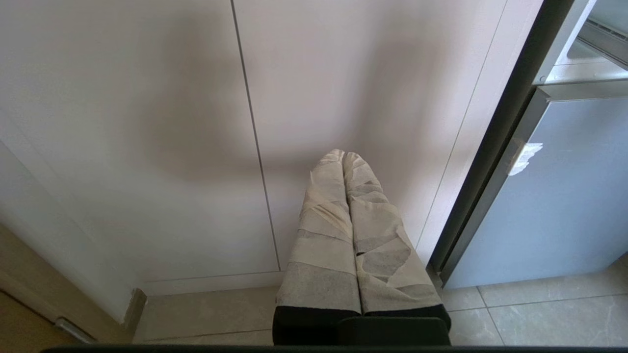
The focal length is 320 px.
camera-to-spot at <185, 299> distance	98.5 centimeters
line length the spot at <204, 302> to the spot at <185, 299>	6.0 centimeters
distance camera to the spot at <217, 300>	98.3 centimeters
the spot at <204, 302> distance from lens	98.1 centimeters
